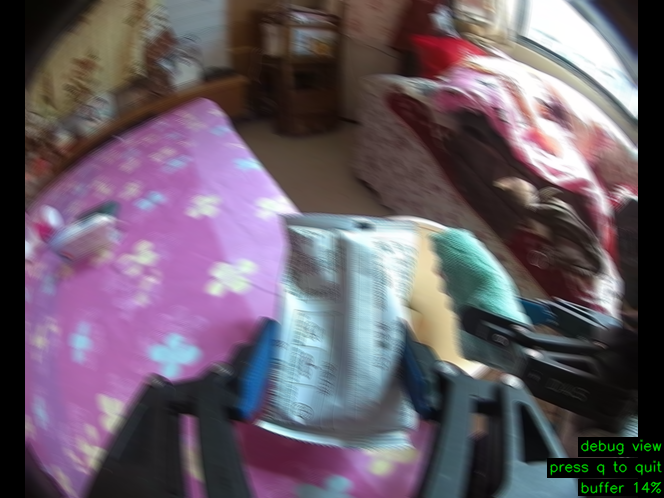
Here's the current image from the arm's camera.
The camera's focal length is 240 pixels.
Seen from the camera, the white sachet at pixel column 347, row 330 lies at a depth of 10.0 centimetres.
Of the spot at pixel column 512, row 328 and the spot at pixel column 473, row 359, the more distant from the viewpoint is the spot at pixel column 473, row 359.
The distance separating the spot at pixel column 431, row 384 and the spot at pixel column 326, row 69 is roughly 155.0 centimetres.
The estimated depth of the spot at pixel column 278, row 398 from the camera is 9.1 centimetres.
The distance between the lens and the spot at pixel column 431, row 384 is 6.9 centimetres.
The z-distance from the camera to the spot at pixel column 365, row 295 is 10.6 centimetres.
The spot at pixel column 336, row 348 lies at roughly 9.8 centimetres from the camera.
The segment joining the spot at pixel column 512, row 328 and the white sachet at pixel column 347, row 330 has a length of 9.9 centimetres.
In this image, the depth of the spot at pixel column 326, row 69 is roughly 105.1 centimetres.
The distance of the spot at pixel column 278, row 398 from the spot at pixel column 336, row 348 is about 3.6 centimetres.
